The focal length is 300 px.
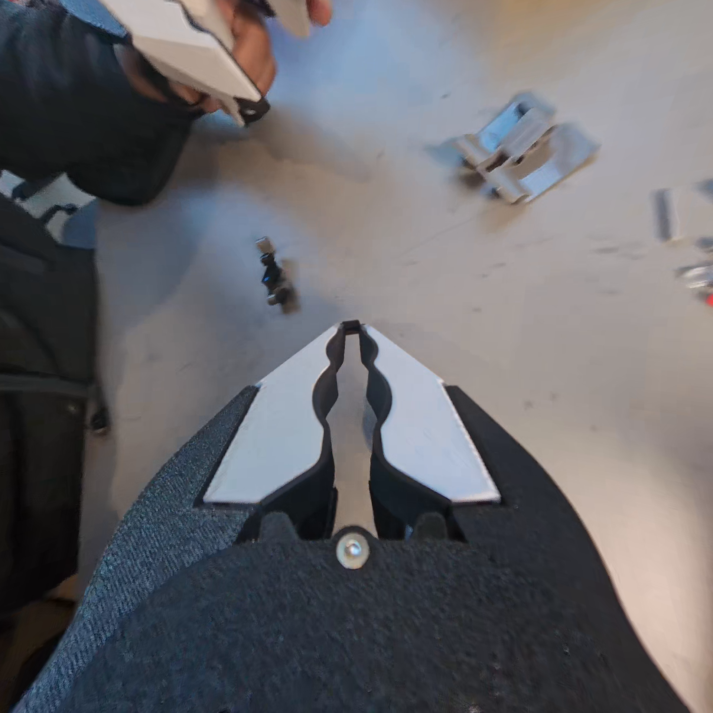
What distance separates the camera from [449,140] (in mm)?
185

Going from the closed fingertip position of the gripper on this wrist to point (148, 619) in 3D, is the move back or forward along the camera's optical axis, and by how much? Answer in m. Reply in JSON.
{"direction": "back", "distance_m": 0.109}

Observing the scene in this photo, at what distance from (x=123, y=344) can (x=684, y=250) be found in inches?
15.39

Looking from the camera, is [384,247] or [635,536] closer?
[635,536]

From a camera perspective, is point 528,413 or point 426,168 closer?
point 528,413

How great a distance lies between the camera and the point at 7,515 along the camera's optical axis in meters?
0.23

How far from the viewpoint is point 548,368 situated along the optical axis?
146 millimetres

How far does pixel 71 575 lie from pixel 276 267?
0.34m

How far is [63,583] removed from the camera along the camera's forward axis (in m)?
0.28

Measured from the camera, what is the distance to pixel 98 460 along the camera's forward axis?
0.26m

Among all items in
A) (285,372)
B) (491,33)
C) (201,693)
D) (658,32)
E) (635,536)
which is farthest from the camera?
(491,33)

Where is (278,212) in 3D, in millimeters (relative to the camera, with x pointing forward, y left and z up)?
(230, 60, 111)

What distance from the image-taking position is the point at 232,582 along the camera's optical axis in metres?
0.05

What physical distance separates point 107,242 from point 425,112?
0.33 meters

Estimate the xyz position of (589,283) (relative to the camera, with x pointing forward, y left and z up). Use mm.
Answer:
(145, -113, 35)

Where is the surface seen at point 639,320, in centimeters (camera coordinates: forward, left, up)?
(13.5, -12.8, 1.6)

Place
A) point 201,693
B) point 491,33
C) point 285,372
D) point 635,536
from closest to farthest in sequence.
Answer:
1. point 201,693
2. point 285,372
3. point 635,536
4. point 491,33

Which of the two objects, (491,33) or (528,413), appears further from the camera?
(491,33)

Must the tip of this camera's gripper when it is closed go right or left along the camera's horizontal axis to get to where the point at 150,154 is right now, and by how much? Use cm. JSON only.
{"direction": "left", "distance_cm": 19.2}

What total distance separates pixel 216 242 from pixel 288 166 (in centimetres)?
8.5

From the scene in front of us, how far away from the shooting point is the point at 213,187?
264 millimetres

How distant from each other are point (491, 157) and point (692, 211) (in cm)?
9.4

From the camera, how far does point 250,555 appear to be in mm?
51

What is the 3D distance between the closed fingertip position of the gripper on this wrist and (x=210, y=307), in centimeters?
15.0

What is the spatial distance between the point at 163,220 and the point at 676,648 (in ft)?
1.39

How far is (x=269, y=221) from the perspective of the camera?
23.2 centimetres

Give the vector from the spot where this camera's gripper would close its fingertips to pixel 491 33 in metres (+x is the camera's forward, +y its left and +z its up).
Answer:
(0.034, -0.084, 0.187)
